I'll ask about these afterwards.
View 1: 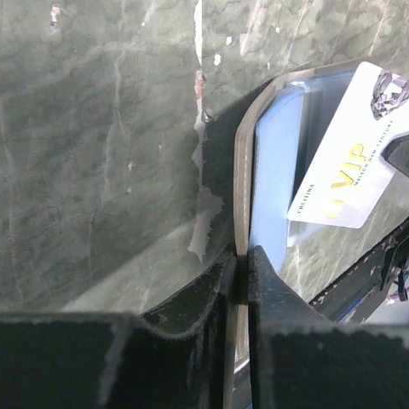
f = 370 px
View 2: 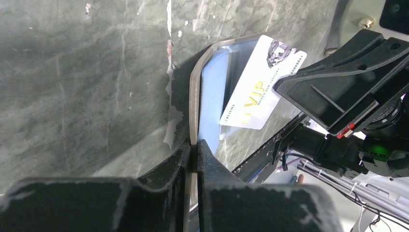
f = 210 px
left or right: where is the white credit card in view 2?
right
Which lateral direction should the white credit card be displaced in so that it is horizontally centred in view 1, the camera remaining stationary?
left
